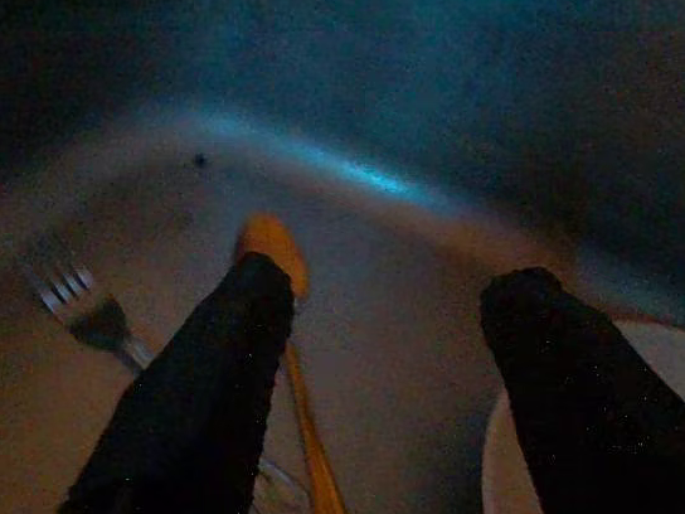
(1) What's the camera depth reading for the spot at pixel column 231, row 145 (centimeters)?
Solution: approx. 30.8 centimeters
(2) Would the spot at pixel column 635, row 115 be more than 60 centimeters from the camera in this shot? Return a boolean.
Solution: false
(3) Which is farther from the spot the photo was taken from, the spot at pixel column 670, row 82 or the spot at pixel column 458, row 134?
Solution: the spot at pixel column 458, row 134
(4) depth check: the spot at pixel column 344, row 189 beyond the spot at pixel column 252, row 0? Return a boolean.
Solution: true
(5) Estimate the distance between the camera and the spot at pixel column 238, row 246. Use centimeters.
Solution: approx. 28.7 centimeters
